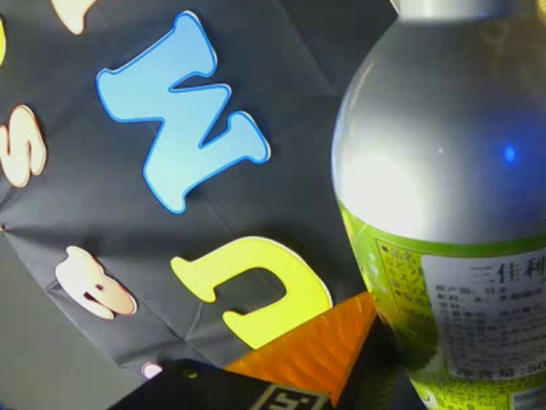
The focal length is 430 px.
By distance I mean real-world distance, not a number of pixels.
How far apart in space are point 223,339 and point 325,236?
393 mm

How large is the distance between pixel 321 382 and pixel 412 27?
96 mm

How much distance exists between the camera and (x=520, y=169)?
6.0cm

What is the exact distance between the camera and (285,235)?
0.828 meters

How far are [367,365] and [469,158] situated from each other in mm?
78

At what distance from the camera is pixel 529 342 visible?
84mm

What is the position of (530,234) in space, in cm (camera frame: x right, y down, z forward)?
(4.3, 0.7, 6.4)

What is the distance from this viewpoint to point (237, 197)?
2.677 ft

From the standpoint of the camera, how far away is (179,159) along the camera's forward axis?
31.99 inches

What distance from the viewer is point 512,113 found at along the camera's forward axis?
0.059 metres

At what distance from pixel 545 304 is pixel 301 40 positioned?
0.737m

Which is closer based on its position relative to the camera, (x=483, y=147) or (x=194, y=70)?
(x=483, y=147)

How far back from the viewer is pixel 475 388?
0.103 meters

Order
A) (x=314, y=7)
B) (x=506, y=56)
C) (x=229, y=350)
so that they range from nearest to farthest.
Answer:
(x=506, y=56)
(x=314, y=7)
(x=229, y=350)

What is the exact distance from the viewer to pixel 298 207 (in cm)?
80.7

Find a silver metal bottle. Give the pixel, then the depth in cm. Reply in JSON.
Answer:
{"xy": [481, 142], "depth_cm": 6.2}

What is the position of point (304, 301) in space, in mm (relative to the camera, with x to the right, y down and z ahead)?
(46, 222, 859)
